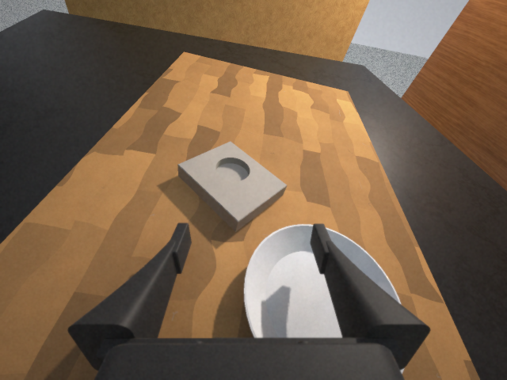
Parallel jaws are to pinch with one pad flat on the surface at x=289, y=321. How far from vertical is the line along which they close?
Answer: 0 degrees
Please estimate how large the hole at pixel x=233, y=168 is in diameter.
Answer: 2.9 cm
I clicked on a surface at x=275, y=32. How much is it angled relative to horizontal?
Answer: 90 degrees
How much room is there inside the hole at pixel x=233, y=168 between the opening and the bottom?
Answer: 0.7 cm
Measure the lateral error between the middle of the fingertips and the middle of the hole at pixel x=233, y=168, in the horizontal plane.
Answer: 6.7 cm
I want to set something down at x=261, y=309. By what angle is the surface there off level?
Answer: 39 degrees
